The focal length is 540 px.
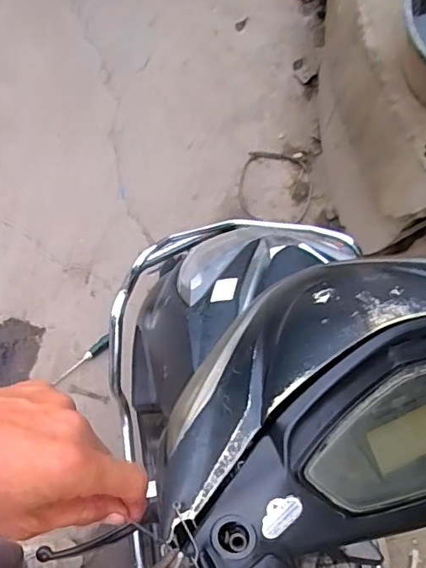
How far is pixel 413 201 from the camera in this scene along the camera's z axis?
1.343 meters

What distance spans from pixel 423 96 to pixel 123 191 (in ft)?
2.945

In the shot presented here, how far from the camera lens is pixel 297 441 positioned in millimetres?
393

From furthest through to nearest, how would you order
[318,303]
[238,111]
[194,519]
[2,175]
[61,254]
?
1. [238,111]
2. [2,175]
3. [61,254]
4. [318,303]
5. [194,519]

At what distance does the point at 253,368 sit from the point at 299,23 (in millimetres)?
2036

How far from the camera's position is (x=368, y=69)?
1.477 m

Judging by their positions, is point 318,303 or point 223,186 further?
point 223,186

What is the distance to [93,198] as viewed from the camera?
1.768 metres

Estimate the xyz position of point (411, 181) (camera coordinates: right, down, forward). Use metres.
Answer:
(0.453, -0.222, 1.339)

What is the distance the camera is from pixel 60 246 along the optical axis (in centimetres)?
163.8

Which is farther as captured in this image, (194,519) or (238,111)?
(238,111)

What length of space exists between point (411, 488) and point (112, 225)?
1.399m

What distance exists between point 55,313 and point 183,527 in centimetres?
125.6

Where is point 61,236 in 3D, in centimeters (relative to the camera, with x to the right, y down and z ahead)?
(-47.1, -13.7, 167.4)

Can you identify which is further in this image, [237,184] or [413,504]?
[237,184]

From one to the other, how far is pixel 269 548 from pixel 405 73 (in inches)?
49.19

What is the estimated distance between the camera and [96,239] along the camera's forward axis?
1.645 meters

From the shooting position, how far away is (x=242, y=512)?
384 millimetres

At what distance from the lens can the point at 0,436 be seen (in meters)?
0.264

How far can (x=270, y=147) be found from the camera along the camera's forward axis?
1.921 m

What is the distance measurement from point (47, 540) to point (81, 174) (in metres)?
1.147

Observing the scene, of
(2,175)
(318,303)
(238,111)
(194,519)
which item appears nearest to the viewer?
(194,519)

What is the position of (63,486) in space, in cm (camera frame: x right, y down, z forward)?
(-7.8, 10.5, 25.9)
